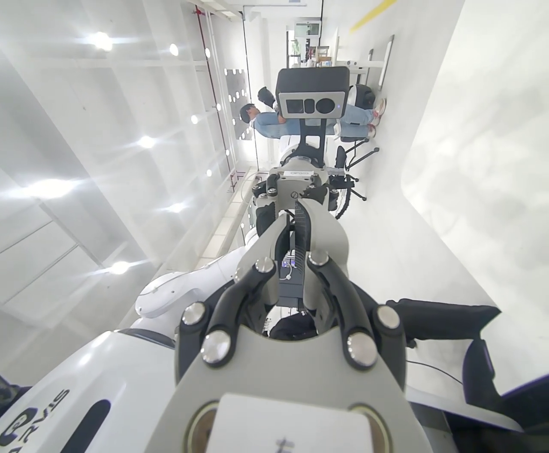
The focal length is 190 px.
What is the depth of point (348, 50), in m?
3.526
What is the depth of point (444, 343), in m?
1.120
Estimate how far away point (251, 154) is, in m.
7.043
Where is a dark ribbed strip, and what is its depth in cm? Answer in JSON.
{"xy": [301, 240], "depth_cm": 11.7}
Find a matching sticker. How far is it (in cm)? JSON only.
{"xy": [296, 428], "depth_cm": 4.3}
